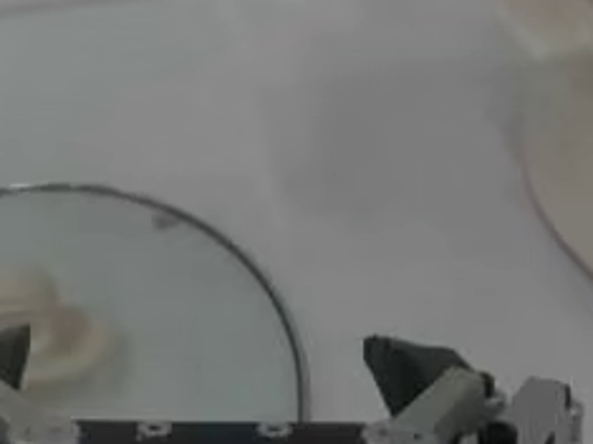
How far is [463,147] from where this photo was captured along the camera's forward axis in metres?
0.491

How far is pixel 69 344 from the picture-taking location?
1.099 ft

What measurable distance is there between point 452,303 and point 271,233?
96 millimetres

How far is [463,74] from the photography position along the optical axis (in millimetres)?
551

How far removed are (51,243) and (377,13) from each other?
31.2 cm

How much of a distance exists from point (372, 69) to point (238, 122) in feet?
0.337

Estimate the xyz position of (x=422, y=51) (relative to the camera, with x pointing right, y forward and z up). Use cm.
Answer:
(8.2, 57.0, 11.5)

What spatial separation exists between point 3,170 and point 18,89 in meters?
0.089

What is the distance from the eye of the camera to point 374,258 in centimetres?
42.7

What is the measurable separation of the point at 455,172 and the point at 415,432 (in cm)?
31.8

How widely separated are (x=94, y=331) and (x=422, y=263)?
0.548ft

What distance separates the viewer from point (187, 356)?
370 mm

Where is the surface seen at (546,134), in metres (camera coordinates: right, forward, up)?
(0.117, 0.422, 0.043)

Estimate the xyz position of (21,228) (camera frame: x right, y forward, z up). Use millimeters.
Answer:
(-147, 428, -4)

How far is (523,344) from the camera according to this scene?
0.387 meters

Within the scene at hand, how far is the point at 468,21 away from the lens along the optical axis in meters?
0.602

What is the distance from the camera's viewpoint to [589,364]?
0.380 m

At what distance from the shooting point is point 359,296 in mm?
408
